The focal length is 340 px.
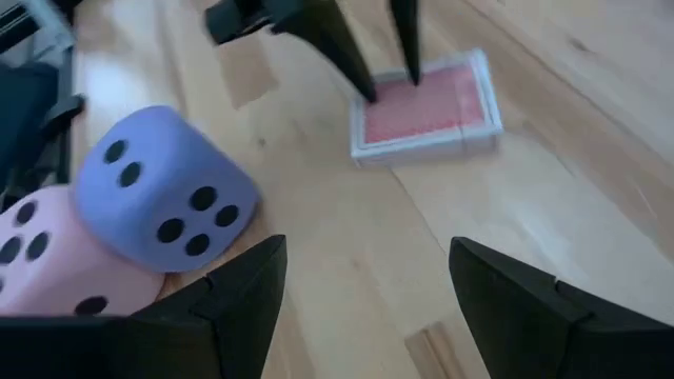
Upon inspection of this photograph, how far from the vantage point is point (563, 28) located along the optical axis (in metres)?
0.23

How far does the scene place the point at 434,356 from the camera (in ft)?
0.57

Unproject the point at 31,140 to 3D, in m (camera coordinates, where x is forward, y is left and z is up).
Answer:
(0.398, 0.360, 0.059)

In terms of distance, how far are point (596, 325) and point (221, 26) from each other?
231mm

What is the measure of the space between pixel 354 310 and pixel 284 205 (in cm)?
8.8

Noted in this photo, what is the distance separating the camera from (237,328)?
68 millimetres

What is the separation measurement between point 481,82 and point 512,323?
19.0 centimetres

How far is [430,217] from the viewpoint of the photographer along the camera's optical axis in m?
0.21

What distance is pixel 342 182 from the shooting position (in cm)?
23.7

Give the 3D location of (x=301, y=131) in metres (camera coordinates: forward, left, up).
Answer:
(0.269, 0.028, 0.047)

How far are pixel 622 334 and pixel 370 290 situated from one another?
0.513 feet

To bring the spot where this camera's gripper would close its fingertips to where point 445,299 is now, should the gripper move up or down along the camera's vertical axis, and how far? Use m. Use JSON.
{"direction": "down", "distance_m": 0.040}

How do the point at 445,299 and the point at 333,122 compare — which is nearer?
the point at 445,299

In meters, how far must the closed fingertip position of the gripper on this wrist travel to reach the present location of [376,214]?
0.11

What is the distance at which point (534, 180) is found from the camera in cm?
19.6

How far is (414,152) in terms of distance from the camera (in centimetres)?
22.7

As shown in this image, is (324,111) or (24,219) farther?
(324,111)

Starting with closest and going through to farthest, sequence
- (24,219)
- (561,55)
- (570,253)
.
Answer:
1. (570,253)
2. (24,219)
3. (561,55)

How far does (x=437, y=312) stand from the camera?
0.18 m

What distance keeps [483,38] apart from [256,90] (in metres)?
0.19

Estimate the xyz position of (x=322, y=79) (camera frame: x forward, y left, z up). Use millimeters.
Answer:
(286, 12, 93)

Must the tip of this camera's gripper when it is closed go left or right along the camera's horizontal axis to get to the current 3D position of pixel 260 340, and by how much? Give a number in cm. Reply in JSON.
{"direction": "left", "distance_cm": 2.9}

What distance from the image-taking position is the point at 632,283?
161 mm

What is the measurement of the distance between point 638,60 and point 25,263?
0.37 m

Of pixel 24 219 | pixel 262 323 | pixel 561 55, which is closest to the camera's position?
pixel 262 323

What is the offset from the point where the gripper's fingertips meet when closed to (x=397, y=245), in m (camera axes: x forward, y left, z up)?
(0.096, -0.025, -0.015)
